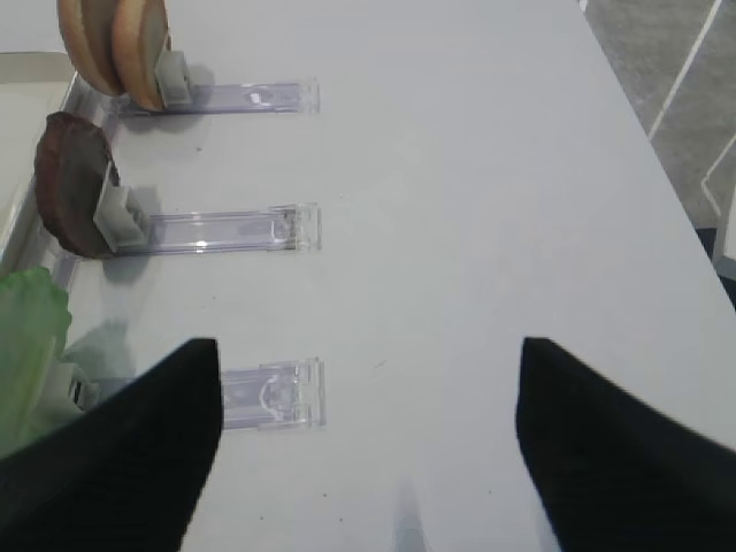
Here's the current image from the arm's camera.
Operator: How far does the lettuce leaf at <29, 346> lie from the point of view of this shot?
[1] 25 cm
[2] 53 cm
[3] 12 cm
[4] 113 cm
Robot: [1]
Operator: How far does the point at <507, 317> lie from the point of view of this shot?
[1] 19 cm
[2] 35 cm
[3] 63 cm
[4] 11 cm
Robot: [2]
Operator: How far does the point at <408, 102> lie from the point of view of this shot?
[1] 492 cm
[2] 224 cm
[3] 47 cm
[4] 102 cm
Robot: [3]
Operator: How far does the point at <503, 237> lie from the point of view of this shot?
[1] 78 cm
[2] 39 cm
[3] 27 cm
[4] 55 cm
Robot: [2]
